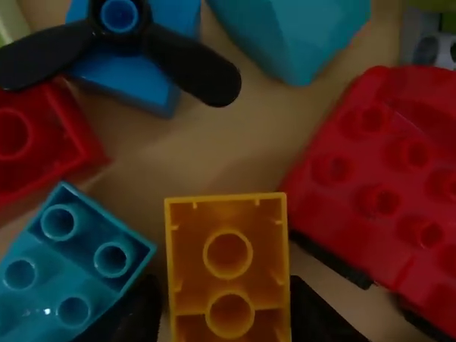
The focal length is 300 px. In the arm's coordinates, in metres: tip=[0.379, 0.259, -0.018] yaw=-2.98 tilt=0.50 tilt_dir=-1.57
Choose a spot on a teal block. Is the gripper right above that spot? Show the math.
Teal block: pixel (58, 265)
Where the gripper would land: (221, 292)
Gap right in the picture ≈ -0.045 m
Gap up in the picture ≈ 0.012 m
Picture right, in the arm's axes = (cos(yaw), sin(yaw)) = (cos(-2.98), sin(-2.98)) = (-0.987, -0.161)
Picture up, in the arm's axes = (-sin(yaw), cos(yaw)) = (0.161, -0.987)
Move = gap right × picture right + gap up × picture up = -0.045 × (-0.987, -0.161) + 0.012 × (0.161, -0.987) = (0.046, -0.005) m
New position = tip + move = (0.379, 0.259) + (0.046, -0.005) = (0.425, 0.254) m
Distance to move = √(0.046² + (-0.005)²) = 0.046 m
Lined up (within 0.02 m)? 0.046 ≥ 0.02, so no
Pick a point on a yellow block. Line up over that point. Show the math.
Yellow block: pixel (228, 220)
Where the gripper would land: (221, 292)
Gap right in the picture ≈ 0.001 m
Gap up in the picture ≈ 0.023 m
Picture right, in the arm's axes = (cos(yaw), sin(yaw)) = (cos(-2.98), sin(-2.98)) = (-0.987, -0.161)
Picture up, in the arm's axes = (-sin(yaw), cos(yaw)) = (0.161, -0.987)
Move = gap right × picture right + gap up × picture up = 0.001 × (-0.987, -0.161) + 0.023 × (0.161, -0.987) = (0.003, -0.023) m
New position = tip + move = (0.379, 0.259) + (0.003, -0.023) = (0.382, 0.236) m
Distance to move = √(0.003² + (-0.023)²) = 0.023 m
Already lined up (within 0.02 m)? 0.023 ≥ 0.02, so no
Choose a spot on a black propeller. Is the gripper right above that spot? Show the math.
Black propeller: pixel (192, 64)
Where the gripper would land: (221, 292)
Gap right in the picture ≈ -0.009 m
Gap up in the picture ≈ 0.064 m
Picture right, in the arm's axes = (cos(yaw), sin(yaw)) = (cos(-2.98), sin(-2.98)) = (-0.987, -0.161)
Picture up, in the arm's axes = (-sin(yaw), cos(yaw)) = (0.161, -0.987)
Move = gap right × picture right + gap up × picture up = -0.009 × (-0.987, -0.161) + 0.064 × (0.161, -0.987) = (0.019, -0.062) m
New position = tip + move = (0.379, 0.259) + (0.019, -0.062) = (0.398, 0.197) m
Distance to move = √(0.019² + (-0.062)²) = 0.065 m
Lined up (within 0.02 m)? 0.065 ≥ 0.02, so no
